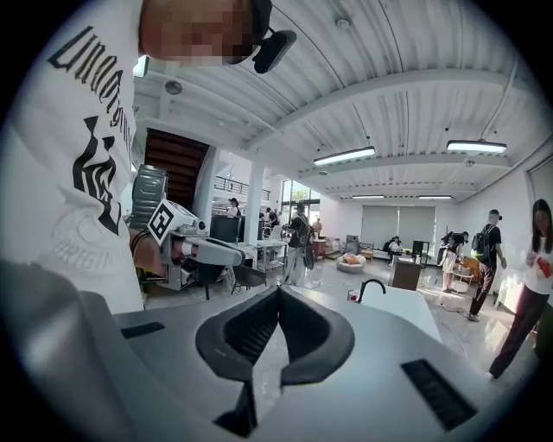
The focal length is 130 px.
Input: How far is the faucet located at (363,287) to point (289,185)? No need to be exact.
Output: Around 18 ft
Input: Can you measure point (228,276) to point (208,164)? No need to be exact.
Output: Around 8 ft
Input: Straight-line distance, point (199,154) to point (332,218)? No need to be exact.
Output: Around 19 ft
